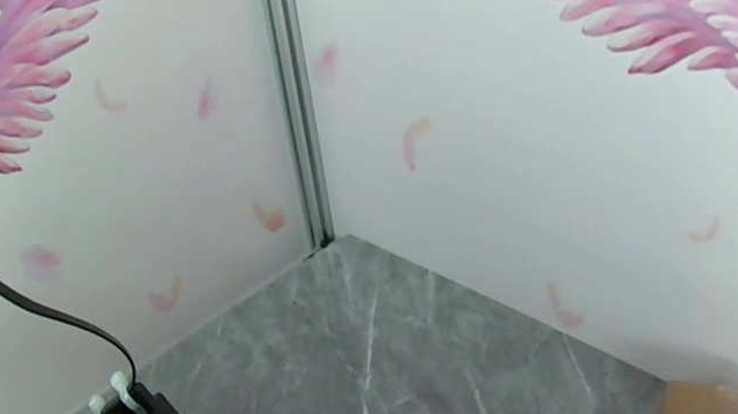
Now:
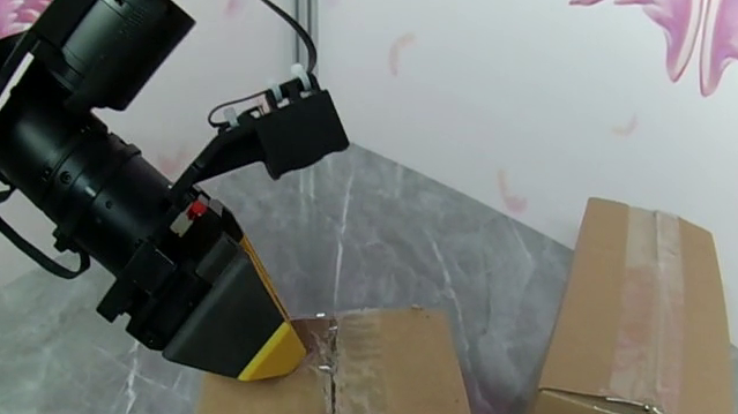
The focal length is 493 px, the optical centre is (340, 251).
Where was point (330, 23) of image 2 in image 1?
[328, 106]
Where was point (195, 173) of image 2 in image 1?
moved
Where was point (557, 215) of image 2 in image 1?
[620, 330]
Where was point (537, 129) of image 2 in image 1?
[594, 236]
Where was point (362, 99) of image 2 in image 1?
[378, 196]
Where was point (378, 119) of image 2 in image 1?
[400, 219]
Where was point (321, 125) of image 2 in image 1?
moved
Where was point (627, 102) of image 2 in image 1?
[706, 200]
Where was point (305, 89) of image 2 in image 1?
moved
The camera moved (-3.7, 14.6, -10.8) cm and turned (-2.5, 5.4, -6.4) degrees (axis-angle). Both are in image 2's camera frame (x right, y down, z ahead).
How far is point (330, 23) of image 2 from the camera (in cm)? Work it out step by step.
Match in image 1: (328, 106)
Lens distortion: too large to triangulate
Estimated depth ≈ 74.4 cm
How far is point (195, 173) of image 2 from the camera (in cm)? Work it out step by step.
Match in image 1: it moved, so can't triangulate
Estimated depth ≈ 23.5 cm
